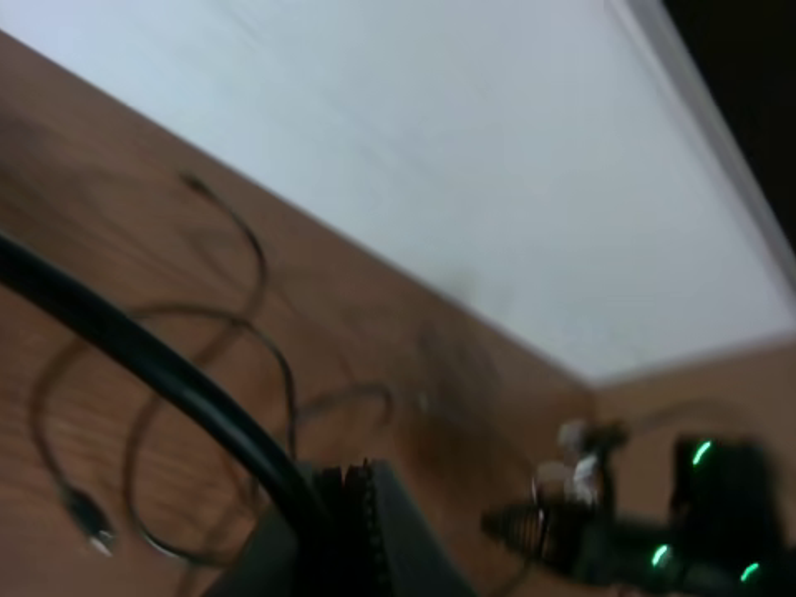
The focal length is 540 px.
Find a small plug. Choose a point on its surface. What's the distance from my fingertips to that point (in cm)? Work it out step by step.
Where the fingertips would meet: at (336, 490), depth ≈ 9.5 cm
Small plug: at (78, 503), depth ≈ 36.1 cm
Forward = object depth − fingertip depth = 36.1 − 9.5 = 26.6 cm
Right of the fingertips ≈ -17.6 cm
Down from the fingertips ≈ 10.4 cm
Distance = √(forward² + right² + down²) = √(26.6² + (-17.6)² + 10.4²) = 33.5 cm
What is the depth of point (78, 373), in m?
0.388
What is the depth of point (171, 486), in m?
0.410
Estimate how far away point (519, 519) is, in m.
0.480
